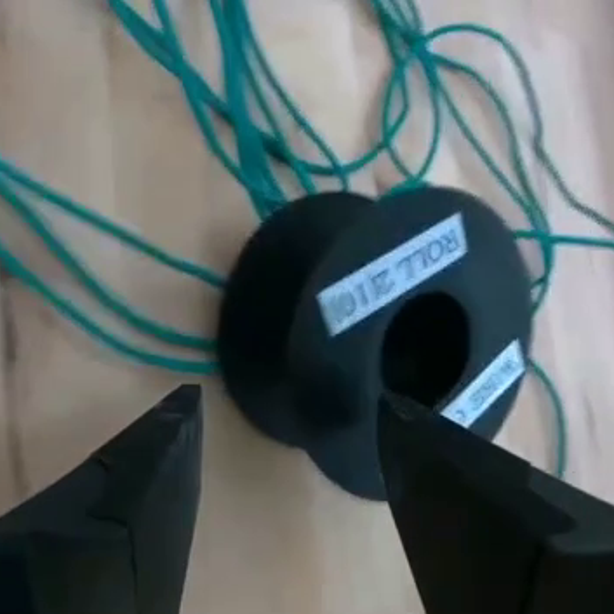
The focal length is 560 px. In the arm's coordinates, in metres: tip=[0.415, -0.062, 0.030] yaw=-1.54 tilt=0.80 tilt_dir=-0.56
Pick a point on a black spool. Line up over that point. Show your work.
Black spool: pixel (380, 298)
Where the gripper would land: (295, 411)
Offset right in the picture ≈ 0.012 m
Offset up in the picture ≈ 0.022 m
Picture right, in the arm's axes = (cos(yaw), sin(yaw)) = (cos(-1.54), sin(-1.54)) = (0.031, -1.000)
Picture up, in the arm's axes = (-sin(yaw), cos(yaw)) = (1.000, 0.031)
Move = offset right · picture right + offset up · picture up = 0.012 · (0.031, -1.000) + 0.022 · (1.000, 0.031) = (0.022, -0.011) m
New position = tip + move = (0.415, -0.062) + (0.022, -0.011) = (0.437, -0.073) m
Length of the move = √(0.022² + (-0.011)²) = 0.025 m
Lined up already (within 0.02 m)? 0.025 ≥ 0.02, so no
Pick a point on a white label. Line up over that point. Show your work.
White label: pixel (418, 260)
Where the gripper would land: (295, 411)
Offset right in the picture ≈ 0.020 m
Offset up in the picture ≈ 0.030 m
Picture right, in the arm's axes = (cos(yaw), sin(yaw)) = (cos(-1.54), sin(-1.54)) = (0.031, -1.000)
Picture up, in the arm's axes = (-sin(yaw), cos(yaw)) = (1.000, 0.031)
Move = offset right · picture right + offset up · picture up = 0.020 · (0.031, -1.000) + 0.030 · (1.000, 0.031) = (0.031, -0.019) m
New position = tip + move = (0.415, -0.062) + (0.031, -0.019) = (0.446, -0.081) m
Length of the move = √(0.031² + (-0.019)²) = 0.036 m
Lined up already (within 0.02 m)? 0.036 ≥ 0.02, so no
